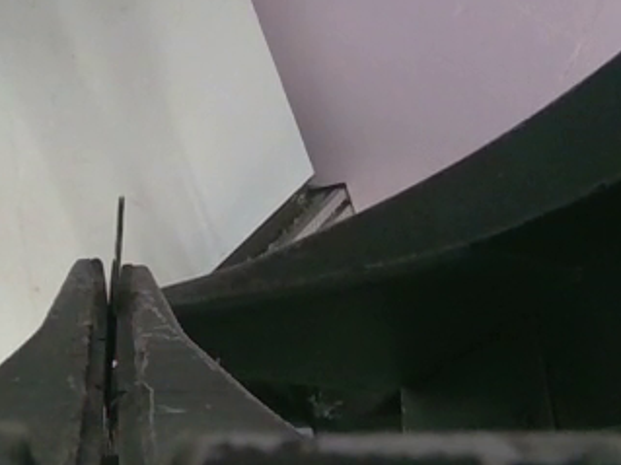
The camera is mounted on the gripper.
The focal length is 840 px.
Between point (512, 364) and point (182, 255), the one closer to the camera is point (512, 364).
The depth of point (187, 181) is 636 millimeters.
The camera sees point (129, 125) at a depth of 579 millimeters.
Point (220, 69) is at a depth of 712 millimeters.
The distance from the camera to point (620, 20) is 736 millimeters.
